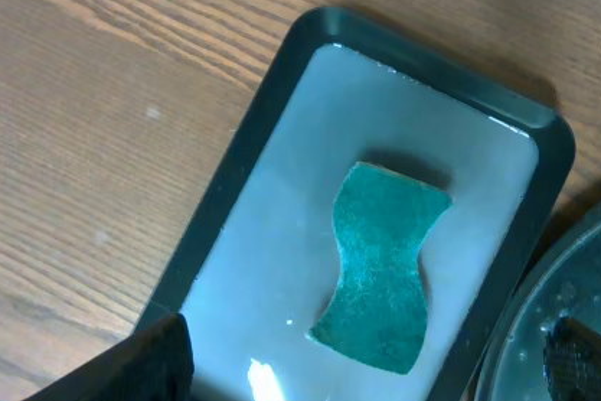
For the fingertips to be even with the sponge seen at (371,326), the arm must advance 14 cm.
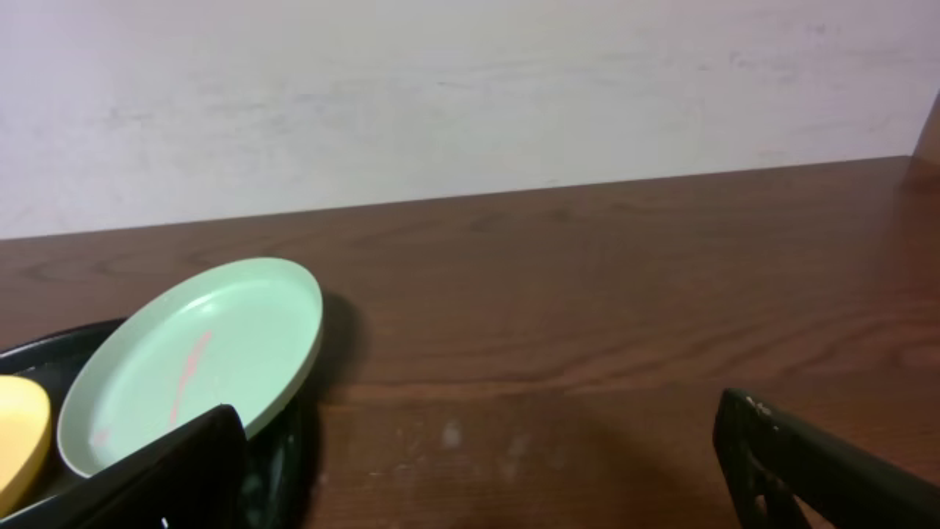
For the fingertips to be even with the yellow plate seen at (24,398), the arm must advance 19 cm.
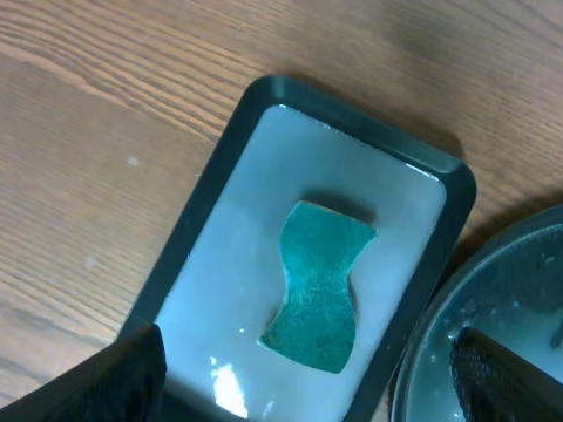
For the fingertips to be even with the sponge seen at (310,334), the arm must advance 14 cm.
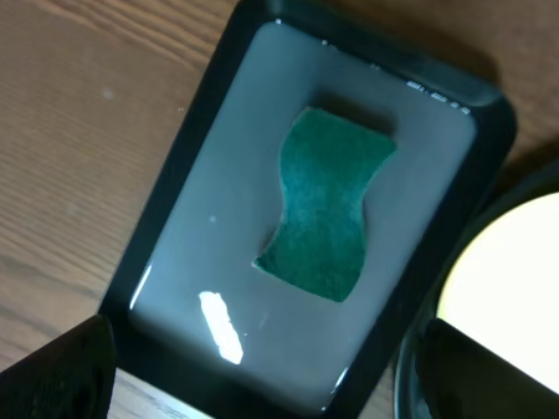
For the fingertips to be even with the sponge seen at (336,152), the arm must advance 17 cm.
